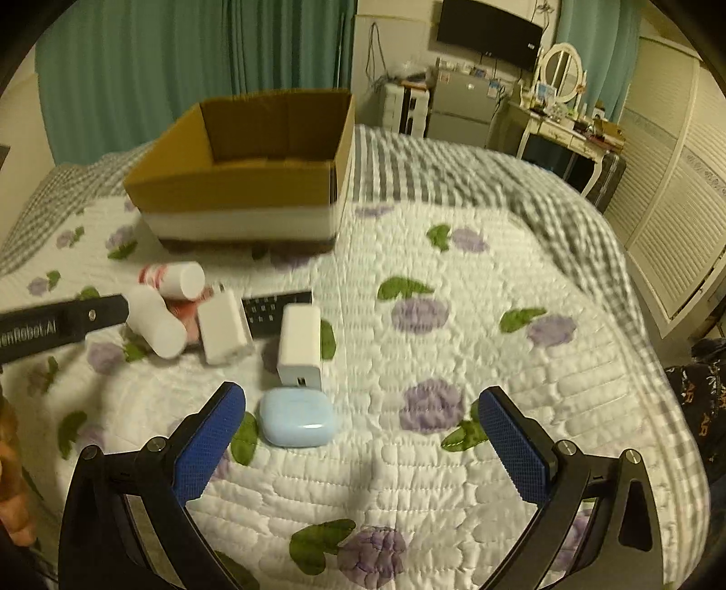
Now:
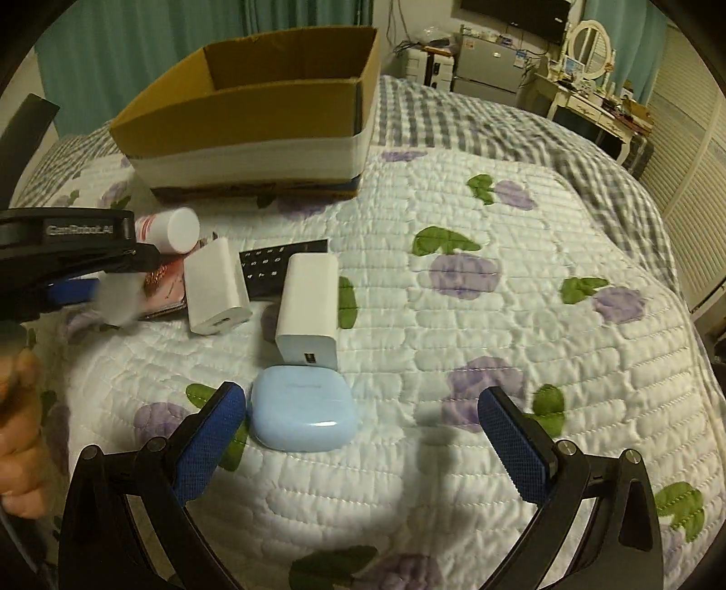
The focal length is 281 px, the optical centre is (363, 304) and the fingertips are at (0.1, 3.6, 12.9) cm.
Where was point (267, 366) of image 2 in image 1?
[269, 388]
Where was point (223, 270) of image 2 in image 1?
[232, 316]
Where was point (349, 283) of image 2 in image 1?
[329, 325]
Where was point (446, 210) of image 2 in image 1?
[407, 260]
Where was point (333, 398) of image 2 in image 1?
[319, 410]
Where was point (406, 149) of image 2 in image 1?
[376, 204]
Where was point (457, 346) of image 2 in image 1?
[411, 371]
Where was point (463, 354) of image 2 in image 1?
[415, 377]
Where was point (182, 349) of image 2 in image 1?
[199, 377]
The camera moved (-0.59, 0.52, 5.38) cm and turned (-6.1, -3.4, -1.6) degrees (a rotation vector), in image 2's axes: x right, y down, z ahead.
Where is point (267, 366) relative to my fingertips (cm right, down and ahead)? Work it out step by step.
Same point in image 1: (269, 388)
Lens distortion: too large to triangulate
Estimated depth ≈ 14.9 cm
Right of the camera ≈ -5.4 cm
Down from the camera ≈ 3.4 cm
Offset = (right, down, depth) - fingertips = (-5.4, 3.4, 14.9) - (0.1, 3.6, 12.9) = (-5.5, -0.2, 2.0) cm
If I closed now, would that point be between the fingertips? no
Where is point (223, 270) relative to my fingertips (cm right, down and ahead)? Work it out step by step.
Same point in image 1: (232, 316)
Lens distortion: small
With the camera's turn undone = (232, 316) rotated by (6.1, 3.4, 1.6) degrees = (252, 283)
Parallax in x = 252 - 223 = 29 px
Pixels from centre = 252 - 363 = -111 px
Depth = (focal length * move right - pixels from centre * move ahead) / parallax = (281 * (-0.59) - (-111) * 5.38) / 29 = (-165.79 - (-597.18)) / 29 = 431.39 / 29 = 14.9 cm
Right of the camera ≈ -8.2 cm
Down from the camera ≈ -2.0 cm
Offset = (right, down, depth) - fingertips = (-8.2, -2.0, 14.9) - (0.1, 3.6, 12.9) = (-8.3, -5.6, 2.0) cm
If I closed now, would that point be between the fingertips? no
